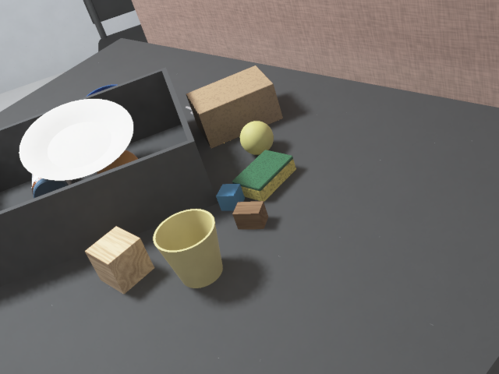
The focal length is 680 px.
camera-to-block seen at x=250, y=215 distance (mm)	978
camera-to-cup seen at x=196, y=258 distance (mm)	883
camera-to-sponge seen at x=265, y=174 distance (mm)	1048
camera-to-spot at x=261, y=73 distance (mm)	1228
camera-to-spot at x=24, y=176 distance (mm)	1284
